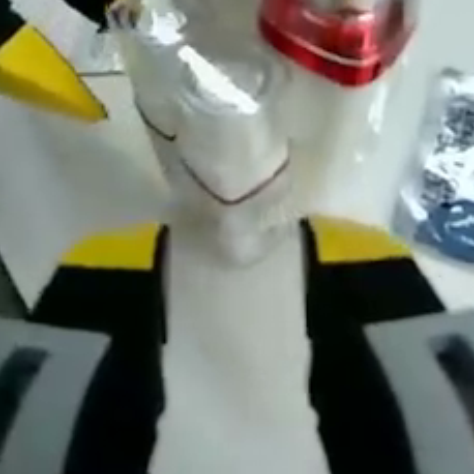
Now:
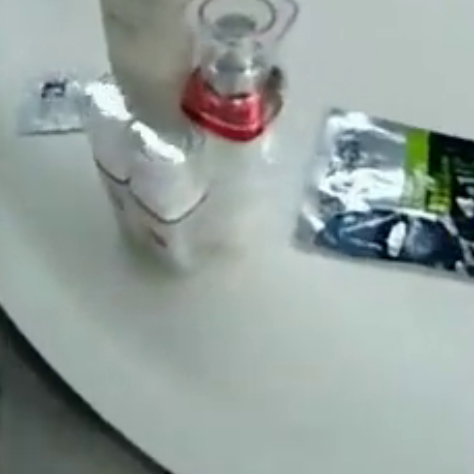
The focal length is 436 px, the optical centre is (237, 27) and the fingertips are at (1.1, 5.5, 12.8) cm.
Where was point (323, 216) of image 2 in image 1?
[426, 203]
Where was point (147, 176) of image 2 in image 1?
[199, 132]
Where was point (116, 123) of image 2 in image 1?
[160, 49]
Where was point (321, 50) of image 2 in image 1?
[431, 1]
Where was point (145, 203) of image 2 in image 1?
[196, 172]
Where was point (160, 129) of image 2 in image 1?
[221, 59]
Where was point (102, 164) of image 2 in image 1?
[145, 112]
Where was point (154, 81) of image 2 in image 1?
out of view
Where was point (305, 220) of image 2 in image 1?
[404, 207]
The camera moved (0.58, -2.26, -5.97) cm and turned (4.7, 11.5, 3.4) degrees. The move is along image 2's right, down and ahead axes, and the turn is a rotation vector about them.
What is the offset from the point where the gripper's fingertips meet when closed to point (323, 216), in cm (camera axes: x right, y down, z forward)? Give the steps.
In image 1: (426, 203)
Lens distortion: too large to triangulate
Depth: about 25.4 cm
Right of the camera: about 5.4 cm
Down from the camera: about 12.0 cm
From the fingertips = (right, down, depth) - fingertips = (5.4, 12.0, 25.4) - (1.1, 5.5, 12.8) = (4.3, 6.5, 12.6) cm
Between the fingers? no
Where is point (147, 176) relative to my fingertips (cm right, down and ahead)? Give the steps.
In image 1: (199, 132)
Lens distortion: too large to triangulate
Depth: about 16.4 cm
Right of the camera: about -3.6 cm
Down from the camera: about 6.0 cm
From the fingertips = (right, down, depth) - fingertips = (-3.6, 6.0, 16.4) - (1.1, 5.5, 12.8) = (-4.7, 0.5, 3.6) cm
Between the fingers? no
